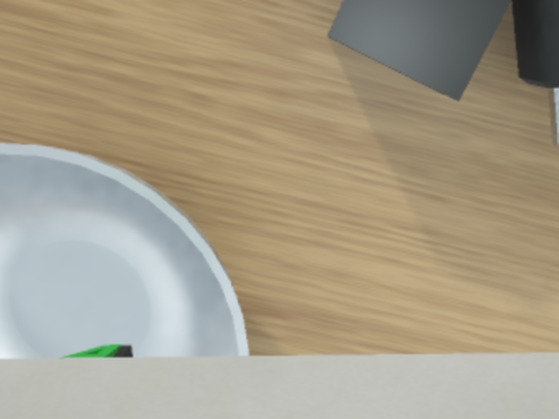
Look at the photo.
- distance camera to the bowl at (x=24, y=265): 25.5 centimetres.
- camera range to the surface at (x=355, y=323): 25.7 centimetres.
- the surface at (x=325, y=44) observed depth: 23.6 centimetres.
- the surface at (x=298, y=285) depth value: 25.5 centimetres.
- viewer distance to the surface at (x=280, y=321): 25.9 centimetres.
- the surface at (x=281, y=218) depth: 25.0 centimetres.
